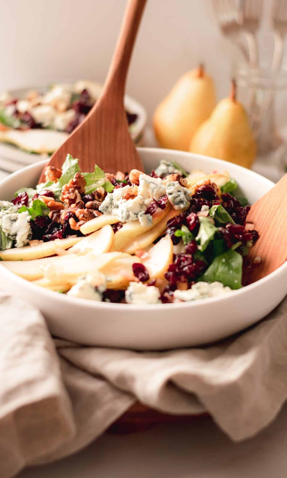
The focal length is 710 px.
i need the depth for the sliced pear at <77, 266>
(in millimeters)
The depth is 523 mm.

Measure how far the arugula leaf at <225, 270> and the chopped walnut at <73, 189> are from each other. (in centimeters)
Just about 15.2 cm.

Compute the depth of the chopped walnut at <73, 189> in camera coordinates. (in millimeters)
Looks like 596 mm.

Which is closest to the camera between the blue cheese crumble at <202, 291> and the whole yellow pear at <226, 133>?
Closer: the blue cheese crumble

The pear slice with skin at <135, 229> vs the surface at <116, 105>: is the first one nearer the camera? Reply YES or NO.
YES

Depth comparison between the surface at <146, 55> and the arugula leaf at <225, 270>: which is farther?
The surface at <146, 55> is farther.

